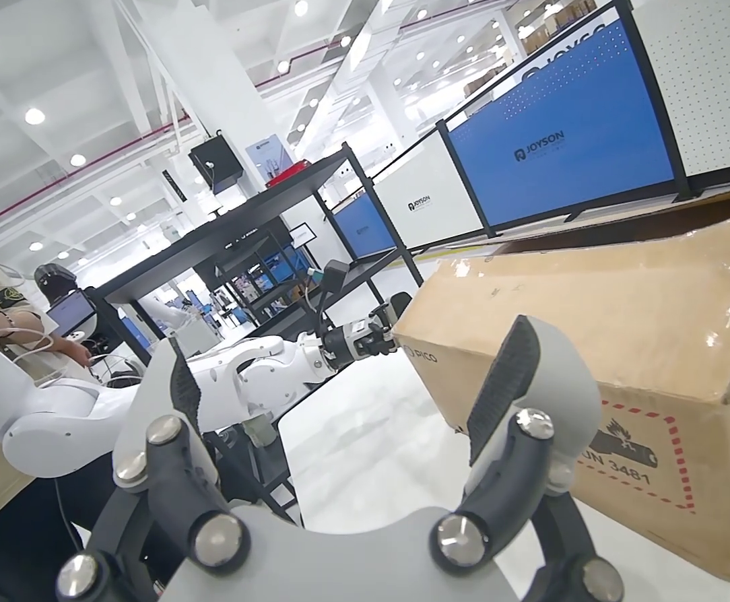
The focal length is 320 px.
The camera sees the spot at [432, 372] at a depth of 378 mm.
Looking through the camera, the spot at [665, 1] is about 1451 mm away.
Of the spot at [448, 394] and the spot at [557, 60], the shallower in depth is the spot at [448, 394].
Between the spot at [398, 294] and the spot at [586, 266], the one that comes first in depth is the spot at [586, 266].
From where the picture was taken, the spot at [280, 408] is about 462 mm away.
From the spot at [432, 372] to the spot at [557, 60] it is 2538 mm.
